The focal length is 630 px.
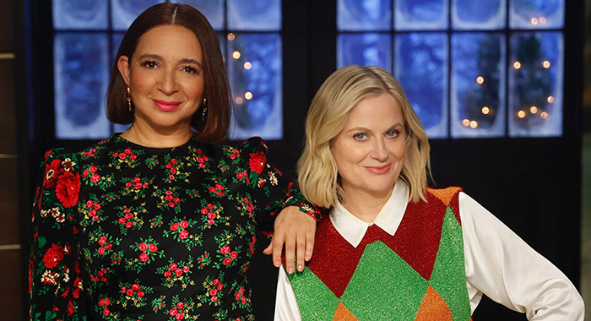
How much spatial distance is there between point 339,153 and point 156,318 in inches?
24.7

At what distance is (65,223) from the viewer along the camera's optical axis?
61.1 inches

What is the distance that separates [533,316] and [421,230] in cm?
35

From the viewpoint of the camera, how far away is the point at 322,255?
173cm

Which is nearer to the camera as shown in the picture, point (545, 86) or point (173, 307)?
point (173, 307)

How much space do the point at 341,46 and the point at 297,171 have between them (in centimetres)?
160

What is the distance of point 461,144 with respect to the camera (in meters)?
3.43

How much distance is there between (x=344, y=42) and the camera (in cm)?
336

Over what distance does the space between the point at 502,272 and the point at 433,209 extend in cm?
24

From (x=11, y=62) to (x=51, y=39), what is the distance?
654 mm

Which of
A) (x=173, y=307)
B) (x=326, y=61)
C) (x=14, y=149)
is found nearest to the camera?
(x=173, y=307)

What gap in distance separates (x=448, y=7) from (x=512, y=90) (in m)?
0.58

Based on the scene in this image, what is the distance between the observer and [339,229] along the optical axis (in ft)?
5.74

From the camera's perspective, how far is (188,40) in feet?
5.48

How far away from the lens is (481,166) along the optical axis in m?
3.40

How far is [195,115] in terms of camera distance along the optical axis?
1827 millimetres

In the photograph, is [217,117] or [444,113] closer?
[217,117]

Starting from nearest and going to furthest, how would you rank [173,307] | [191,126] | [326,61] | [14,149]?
[173,307] < [191,126] < [14,149] < [326,61]

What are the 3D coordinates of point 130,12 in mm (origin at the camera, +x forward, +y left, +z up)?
(3264, 853, 765)

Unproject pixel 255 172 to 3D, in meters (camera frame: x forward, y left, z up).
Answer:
(1.81, 0.11, -0.04)

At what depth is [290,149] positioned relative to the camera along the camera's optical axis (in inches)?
132

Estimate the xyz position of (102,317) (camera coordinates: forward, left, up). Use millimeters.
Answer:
(1577, 482, -391)
